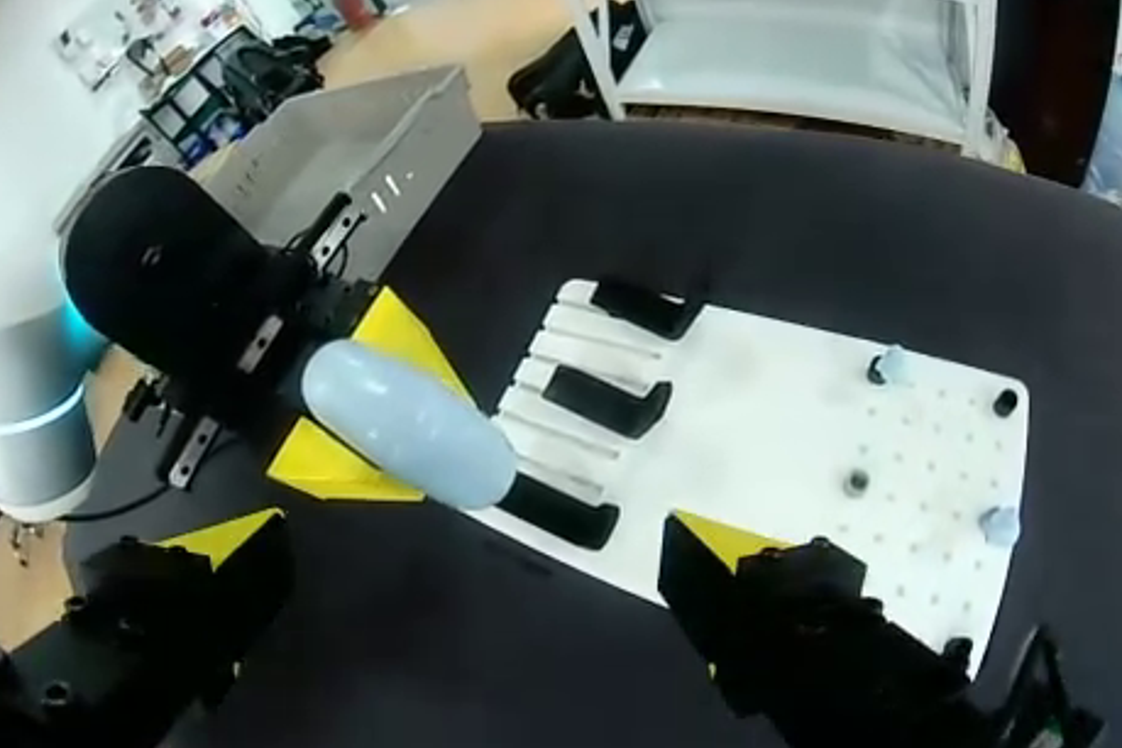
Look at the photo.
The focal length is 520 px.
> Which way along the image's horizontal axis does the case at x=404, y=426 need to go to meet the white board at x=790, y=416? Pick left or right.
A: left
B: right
B
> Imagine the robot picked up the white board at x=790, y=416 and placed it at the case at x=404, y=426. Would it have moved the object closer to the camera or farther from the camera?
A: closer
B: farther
A
